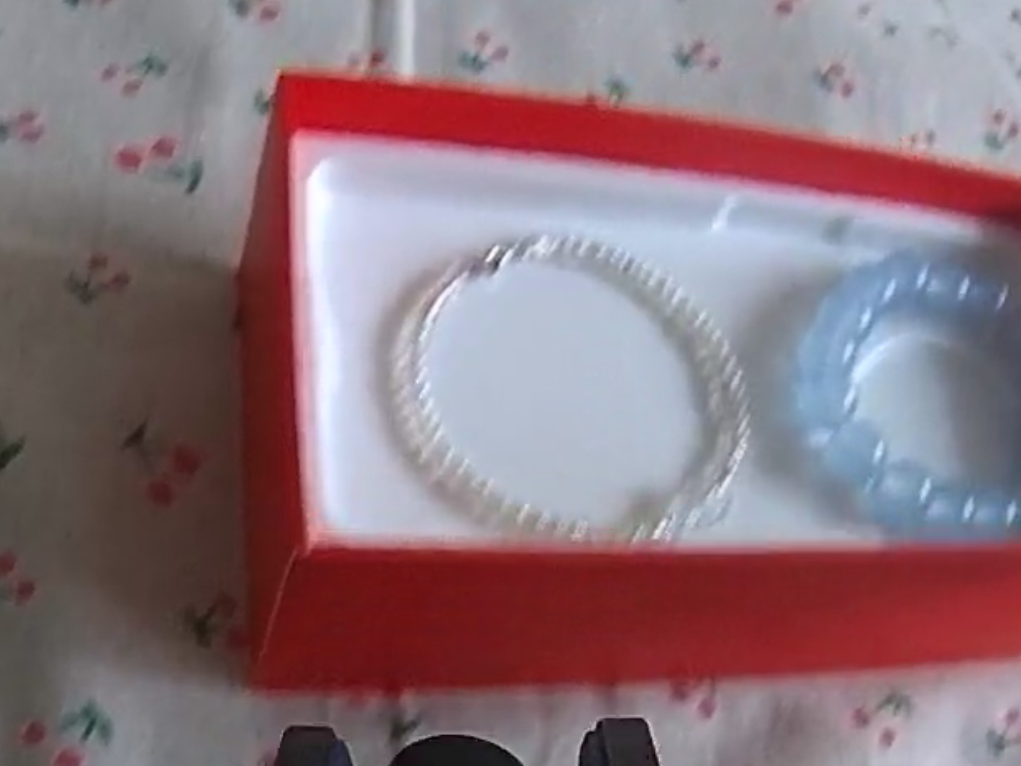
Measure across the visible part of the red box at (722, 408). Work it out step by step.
Actual size ≈ 10.7 cm
Edges: (715, 122), (730, 676)
Size in pixels = √((730 − 715)² + (676 − 122)²) = 554 px
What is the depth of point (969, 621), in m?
0.222
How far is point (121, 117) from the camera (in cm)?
25.5
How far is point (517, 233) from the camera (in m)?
0.228
